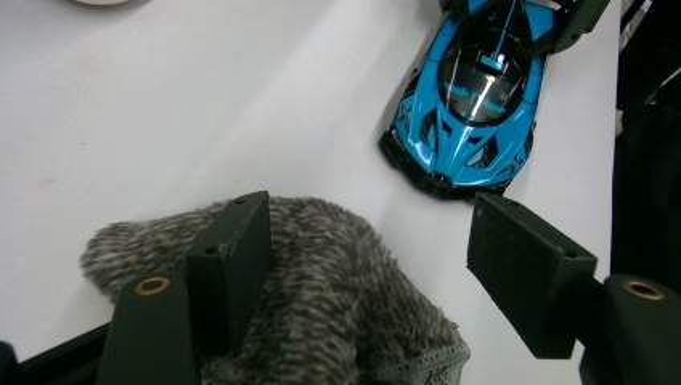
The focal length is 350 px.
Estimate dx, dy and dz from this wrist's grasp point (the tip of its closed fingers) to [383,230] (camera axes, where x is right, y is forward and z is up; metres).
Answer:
(0.010, 0.048, -0.010)

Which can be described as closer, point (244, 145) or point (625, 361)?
point (625, 361)

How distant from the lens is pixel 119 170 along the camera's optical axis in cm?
15.8

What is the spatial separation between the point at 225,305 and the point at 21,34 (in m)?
0.214

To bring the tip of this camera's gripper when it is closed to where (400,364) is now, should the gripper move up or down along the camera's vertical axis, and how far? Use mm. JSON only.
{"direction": "down", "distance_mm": 49}

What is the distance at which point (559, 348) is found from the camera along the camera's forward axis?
0.071 meters

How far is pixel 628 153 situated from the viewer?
1.004ft

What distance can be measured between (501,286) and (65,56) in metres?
0.226

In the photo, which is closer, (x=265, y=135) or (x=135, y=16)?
(x=265, y=135)

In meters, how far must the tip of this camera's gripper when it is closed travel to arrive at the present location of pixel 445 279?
0.064

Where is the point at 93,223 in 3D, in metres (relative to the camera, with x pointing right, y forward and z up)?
(-0.105, 0.147, -0.013)

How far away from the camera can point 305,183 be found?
166 mm

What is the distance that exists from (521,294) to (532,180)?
126 mm

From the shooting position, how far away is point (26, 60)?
0.176 metres

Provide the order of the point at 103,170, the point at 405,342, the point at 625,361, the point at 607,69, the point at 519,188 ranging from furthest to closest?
the point at 607,69, the point at 519,188, the point at 103,170, the point at 405,342, the point at 625,361

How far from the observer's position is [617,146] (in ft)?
1.038

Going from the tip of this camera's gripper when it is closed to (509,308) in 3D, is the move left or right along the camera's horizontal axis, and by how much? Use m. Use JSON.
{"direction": "right", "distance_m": 0.030}

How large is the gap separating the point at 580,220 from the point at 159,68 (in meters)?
0.234

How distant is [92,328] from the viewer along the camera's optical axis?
131 mm

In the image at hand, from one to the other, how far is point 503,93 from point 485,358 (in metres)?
0.125

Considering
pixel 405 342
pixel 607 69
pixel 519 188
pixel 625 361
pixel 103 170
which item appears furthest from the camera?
pixel 607 69

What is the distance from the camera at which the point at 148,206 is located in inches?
6.01

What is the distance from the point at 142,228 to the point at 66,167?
0.242 ft

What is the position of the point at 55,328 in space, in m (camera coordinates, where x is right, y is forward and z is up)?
(-0.107, 0.129, -0.051)

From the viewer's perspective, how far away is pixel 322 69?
19.7cm

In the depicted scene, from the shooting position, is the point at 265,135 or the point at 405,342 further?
the point at 265,135

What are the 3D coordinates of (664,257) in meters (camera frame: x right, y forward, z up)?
(0.218, 0.233, -0.044)
